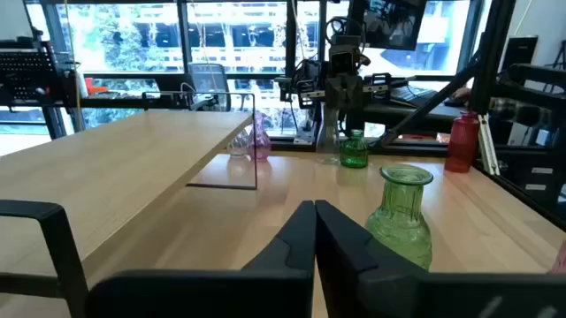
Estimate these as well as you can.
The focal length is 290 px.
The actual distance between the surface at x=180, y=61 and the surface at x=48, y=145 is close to 306cm.
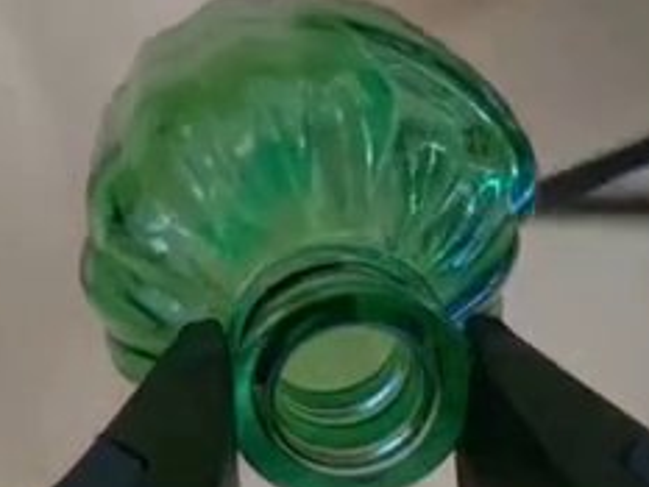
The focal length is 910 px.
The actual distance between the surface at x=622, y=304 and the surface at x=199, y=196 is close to 30cm.
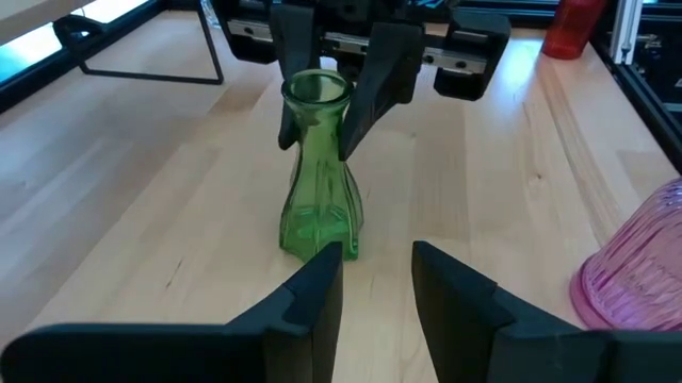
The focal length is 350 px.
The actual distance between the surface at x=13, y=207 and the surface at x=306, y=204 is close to 27cm.
